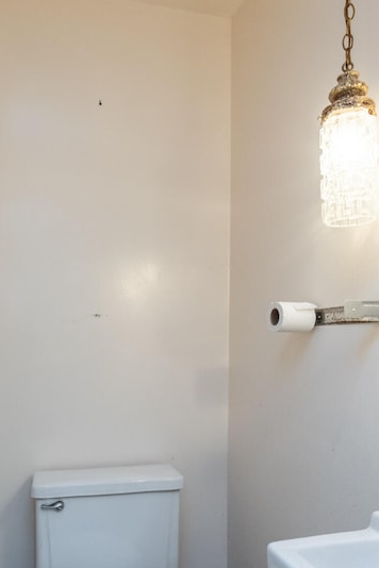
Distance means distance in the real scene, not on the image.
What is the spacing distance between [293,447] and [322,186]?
2.57 ft

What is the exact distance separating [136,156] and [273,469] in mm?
1258

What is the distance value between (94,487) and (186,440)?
46 centimetres

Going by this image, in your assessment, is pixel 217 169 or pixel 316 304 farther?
pixel 217 169

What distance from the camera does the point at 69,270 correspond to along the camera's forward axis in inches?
74.1

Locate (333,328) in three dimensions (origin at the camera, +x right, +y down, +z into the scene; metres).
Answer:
(0.39, 0.12, 1.34)

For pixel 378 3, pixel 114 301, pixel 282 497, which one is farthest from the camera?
pixel 114 301

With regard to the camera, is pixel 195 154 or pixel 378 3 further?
pixel 195 154

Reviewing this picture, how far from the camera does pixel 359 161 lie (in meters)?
1.13

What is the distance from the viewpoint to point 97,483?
159cm

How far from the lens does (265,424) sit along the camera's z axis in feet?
5.53

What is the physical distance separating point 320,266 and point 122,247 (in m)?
0.81

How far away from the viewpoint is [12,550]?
66.9 inches

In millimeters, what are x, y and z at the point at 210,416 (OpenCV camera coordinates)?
(84, 539, 1973)

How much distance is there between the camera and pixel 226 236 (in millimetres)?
2079

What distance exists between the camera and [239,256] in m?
1.99

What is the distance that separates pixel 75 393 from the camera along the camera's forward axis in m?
1.83

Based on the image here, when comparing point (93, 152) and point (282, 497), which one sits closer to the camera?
point (282, 497)

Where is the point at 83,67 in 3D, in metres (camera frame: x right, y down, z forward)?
(-0.39, -0.78, 1.99)

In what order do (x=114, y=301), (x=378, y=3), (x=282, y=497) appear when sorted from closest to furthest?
(x=378, y=3) < (x=282, y=497) < (x=114, y=301)

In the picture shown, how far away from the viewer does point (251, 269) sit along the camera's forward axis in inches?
73.5

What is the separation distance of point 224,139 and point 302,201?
691 millimetres

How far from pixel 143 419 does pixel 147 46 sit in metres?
1.43
